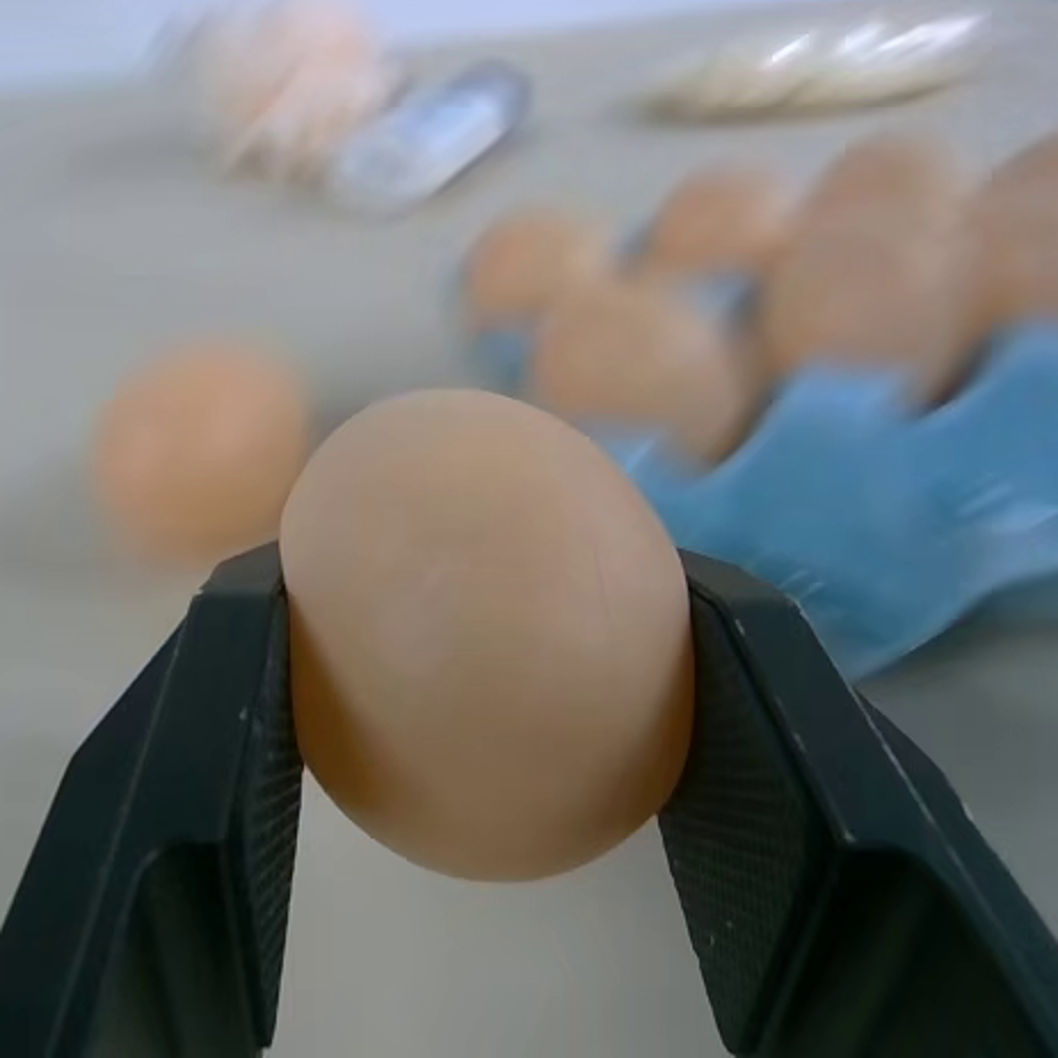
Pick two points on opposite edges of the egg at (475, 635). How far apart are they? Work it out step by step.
True size ≈ 3.5 cm
Opposite edges: (291, 652), (687, 617)
Size in pixels = √((687 − 291)² + (652 − 617)²) = 398 px
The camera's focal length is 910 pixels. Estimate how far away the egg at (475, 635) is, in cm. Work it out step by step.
Depth = focal length × true size ÷ size in pixels = 910 × 3.5 ÷ 398 = 8.0 cm
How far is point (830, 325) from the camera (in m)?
0.17
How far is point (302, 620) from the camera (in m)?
0.08
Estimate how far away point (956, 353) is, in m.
0.16
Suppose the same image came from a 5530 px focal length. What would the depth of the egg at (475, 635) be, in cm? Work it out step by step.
Depth = focal length × true size ÷ size in pixels = 5530 × 3.5 ÷ 398 = 48.6 cm
